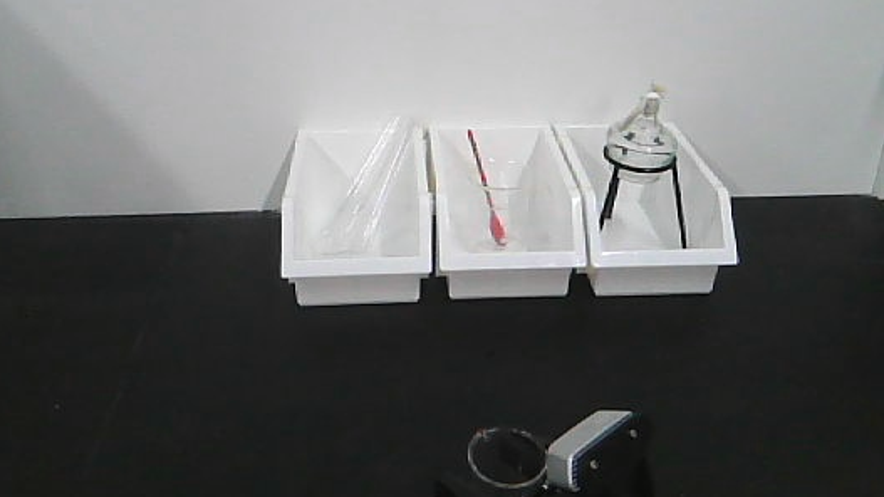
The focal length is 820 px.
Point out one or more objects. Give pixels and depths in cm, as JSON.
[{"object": "black metal tripod stand", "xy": [613, 183], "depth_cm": 105.0}, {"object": "small beaker in bin", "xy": [507, 205], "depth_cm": 99.8}, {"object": "red glass dropper", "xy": [497, 227], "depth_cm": 98.8}, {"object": "clear glass tubes", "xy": [351, 224], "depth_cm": 101.1}]
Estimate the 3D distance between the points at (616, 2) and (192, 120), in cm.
53.3
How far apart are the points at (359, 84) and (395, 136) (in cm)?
7.8
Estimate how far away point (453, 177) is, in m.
1.056
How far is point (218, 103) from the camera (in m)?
0.998
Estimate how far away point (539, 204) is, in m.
1.049
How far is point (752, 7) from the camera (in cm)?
100.5
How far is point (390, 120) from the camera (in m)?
1.026
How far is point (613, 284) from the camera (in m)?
0.885
